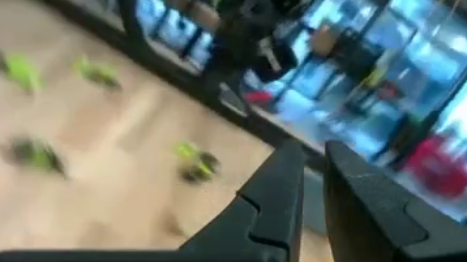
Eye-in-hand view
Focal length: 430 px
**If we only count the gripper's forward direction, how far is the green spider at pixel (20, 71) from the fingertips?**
333 mm

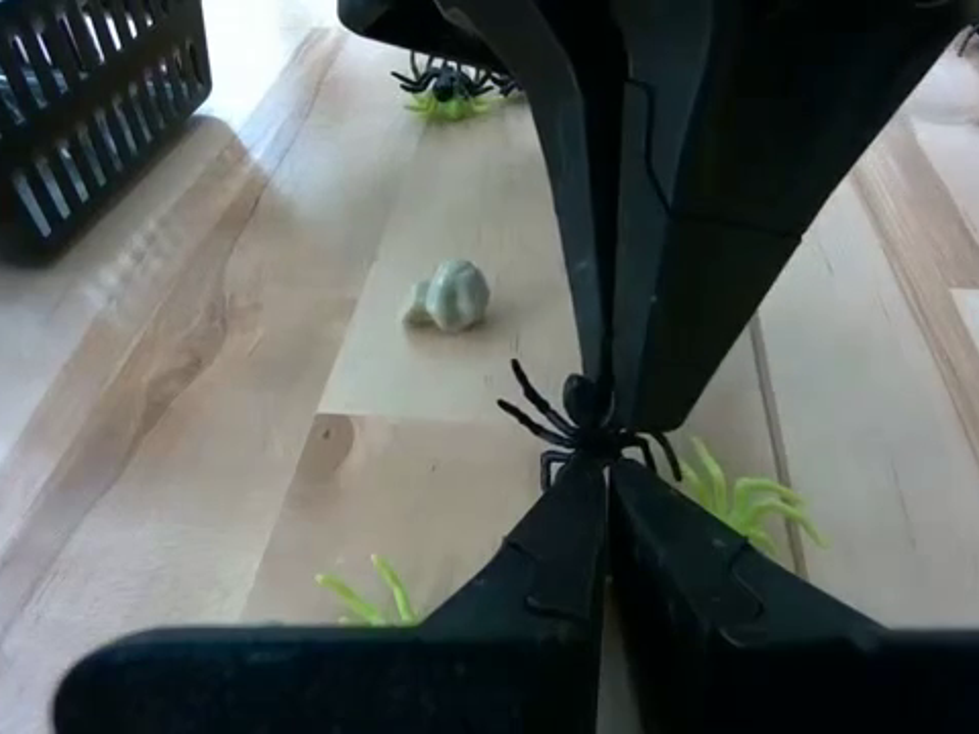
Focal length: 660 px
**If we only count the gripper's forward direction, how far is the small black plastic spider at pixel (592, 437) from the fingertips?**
7 mm

